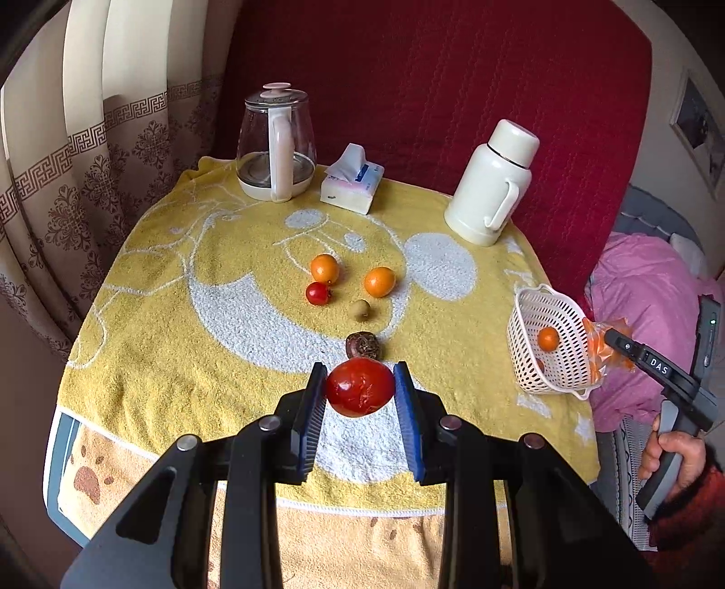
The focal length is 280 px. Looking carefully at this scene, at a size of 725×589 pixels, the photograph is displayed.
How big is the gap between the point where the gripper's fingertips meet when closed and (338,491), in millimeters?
171

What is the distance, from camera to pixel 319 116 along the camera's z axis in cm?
81.7

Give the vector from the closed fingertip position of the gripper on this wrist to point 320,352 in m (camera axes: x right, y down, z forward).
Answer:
(-0.044, 0.026, 0.180)

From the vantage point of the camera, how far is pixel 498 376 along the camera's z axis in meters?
0.333

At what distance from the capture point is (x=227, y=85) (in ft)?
2.420

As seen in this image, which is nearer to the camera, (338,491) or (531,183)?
(338,491)

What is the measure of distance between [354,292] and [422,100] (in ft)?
2.581

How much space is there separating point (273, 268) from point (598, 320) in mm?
1392

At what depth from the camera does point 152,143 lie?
50.0 centimetres

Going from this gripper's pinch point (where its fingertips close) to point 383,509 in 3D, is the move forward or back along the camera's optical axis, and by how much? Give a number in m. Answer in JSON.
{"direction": "forward", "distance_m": 0.080}

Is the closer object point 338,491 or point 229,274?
point 338,491

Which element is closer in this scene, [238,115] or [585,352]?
[585,352]

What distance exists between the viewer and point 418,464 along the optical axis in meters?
0.067

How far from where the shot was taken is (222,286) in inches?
13.24

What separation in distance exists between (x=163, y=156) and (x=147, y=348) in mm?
618

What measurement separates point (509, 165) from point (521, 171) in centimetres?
2.6

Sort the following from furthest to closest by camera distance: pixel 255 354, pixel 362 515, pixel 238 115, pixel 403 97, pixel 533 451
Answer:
pixel 238 115
pixel 403 97
pixel 255 354
pixel 362 515
pixel 533 451

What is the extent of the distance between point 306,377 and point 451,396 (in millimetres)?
171

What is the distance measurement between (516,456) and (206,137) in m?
1.124

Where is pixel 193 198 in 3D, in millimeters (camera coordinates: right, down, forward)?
(-307, -186, 427)

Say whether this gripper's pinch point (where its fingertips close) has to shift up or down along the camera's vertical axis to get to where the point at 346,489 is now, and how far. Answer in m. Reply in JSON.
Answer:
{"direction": "down", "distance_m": 0.146}

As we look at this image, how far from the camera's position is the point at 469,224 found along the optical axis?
489 millimetres

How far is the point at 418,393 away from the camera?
0.097 metres

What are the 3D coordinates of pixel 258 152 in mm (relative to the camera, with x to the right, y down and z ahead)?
(-175, -253, 412)

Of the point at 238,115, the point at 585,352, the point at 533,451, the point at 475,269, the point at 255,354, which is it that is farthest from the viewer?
the point at 238,115

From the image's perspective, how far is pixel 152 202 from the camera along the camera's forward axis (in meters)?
0.622

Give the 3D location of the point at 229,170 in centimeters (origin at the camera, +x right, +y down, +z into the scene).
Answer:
(-25.8, -25.6, 46.9)
